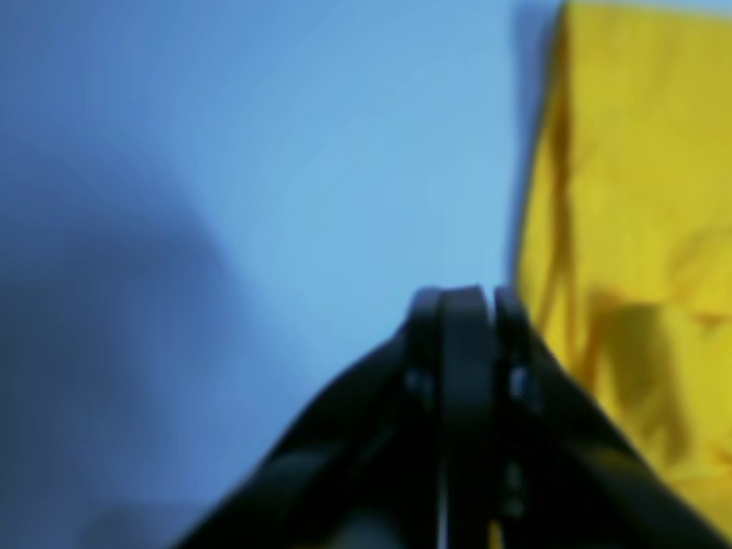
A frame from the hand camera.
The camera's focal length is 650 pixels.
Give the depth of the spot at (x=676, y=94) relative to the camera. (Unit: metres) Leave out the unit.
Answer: 0.205
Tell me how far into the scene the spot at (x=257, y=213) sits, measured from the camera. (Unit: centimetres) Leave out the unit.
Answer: 22.7
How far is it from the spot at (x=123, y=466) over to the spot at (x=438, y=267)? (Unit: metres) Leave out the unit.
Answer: 0.120
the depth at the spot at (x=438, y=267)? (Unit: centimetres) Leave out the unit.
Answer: 21.0
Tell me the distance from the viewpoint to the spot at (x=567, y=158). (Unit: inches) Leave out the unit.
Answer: 8.2
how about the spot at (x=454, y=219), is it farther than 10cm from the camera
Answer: yes
